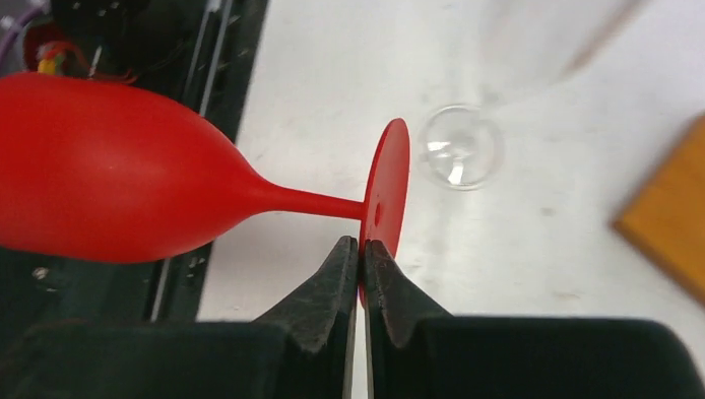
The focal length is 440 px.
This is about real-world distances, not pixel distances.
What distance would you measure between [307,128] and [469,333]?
0.319 meters

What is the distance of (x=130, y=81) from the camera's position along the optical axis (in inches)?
13.67

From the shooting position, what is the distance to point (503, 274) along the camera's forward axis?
1.032ft

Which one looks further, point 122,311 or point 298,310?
point 122,311

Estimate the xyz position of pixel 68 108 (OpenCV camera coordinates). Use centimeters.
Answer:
(-10.8, -3.5, 17.0)

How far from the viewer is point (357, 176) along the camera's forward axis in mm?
333

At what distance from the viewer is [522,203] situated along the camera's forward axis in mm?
327

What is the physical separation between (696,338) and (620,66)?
0.709ft

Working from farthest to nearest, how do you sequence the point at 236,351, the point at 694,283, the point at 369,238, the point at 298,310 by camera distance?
the point at 694,283 > the point at 369,238 > the point at 298,310 > the point at 236,351

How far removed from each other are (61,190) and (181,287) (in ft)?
0.554

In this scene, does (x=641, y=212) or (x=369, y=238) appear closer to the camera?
(x=369, y=238)

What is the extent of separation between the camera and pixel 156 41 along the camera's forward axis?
0.322 m

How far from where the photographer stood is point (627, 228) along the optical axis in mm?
305

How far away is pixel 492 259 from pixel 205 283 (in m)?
0.207

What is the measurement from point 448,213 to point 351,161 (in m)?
0.082

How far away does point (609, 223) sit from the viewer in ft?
1.055

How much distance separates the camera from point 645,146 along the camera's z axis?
33.5 cm

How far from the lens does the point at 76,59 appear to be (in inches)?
13.67

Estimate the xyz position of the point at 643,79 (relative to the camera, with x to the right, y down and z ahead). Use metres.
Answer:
(0.239, -0.098, 0.349)

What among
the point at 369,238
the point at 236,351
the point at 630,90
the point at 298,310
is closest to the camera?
the point at 236,351

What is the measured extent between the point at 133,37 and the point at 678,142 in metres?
0.413

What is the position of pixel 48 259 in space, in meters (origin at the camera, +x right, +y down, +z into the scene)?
(-0.215, 0.042, 0.317)

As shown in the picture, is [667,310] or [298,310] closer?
[298,310]
